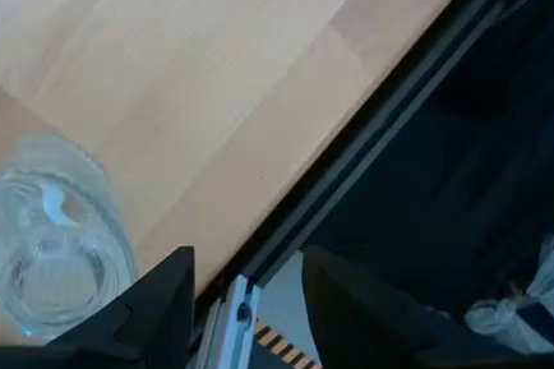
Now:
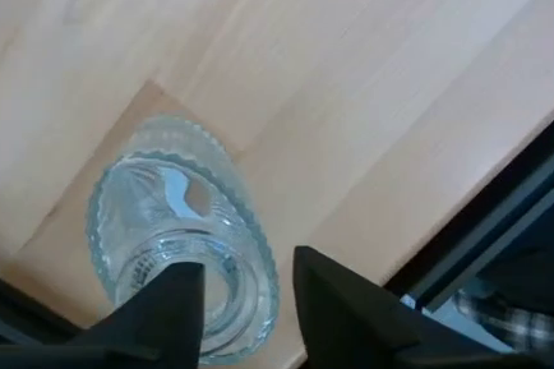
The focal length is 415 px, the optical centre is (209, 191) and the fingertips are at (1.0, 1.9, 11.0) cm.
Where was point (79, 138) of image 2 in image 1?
out of view
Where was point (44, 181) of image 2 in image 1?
out of view
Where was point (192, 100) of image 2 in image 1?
[41, 106]
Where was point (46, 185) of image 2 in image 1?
out of view
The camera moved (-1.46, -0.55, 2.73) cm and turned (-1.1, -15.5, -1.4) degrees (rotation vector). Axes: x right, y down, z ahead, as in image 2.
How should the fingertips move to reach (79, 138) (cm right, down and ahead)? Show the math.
Match in image 1: out of view, so can't triangulate
Depth by eye ≈ 16.5 cm
Right of the camera = (x - centre x) · depth / focal length = (79 - 209) · 16.5 / 415 = -5.2 cm
Down from the camera = (y - centre y) · depth / focal length = (138 - 191) · 16.5 / 415 = -2.1 cm
From the fingertips = (right, down, depth) - fingertips = (-5.2, -2.1, 16.5) - (1.0, 1.9, 11.0) = (-6.2, -4.0, 5.5) cm
Would the fingertips close on that exact spot? no
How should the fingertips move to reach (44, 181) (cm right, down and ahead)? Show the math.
Match in image 1: out of view, so can't triangulate
Depth by eye ≈ 17.0 cm
Right of the camera = (x - centre x) · depth / focal length = (44 - 209) · 17.0 / 415 = -6.8 cm
Down from the camera = (y - centre y) · depth / focal length = (181 - 191) · 17.0 / 415 = -0.4 cm
From the fingertips = (right, down, depth) - fingertips = (-6.8, -0.4, 17.0) - (1.0, 1.9, 11.0) = (-7.8, -2.3, 6.0) cm
Would the fingertips close on that exact spot? no
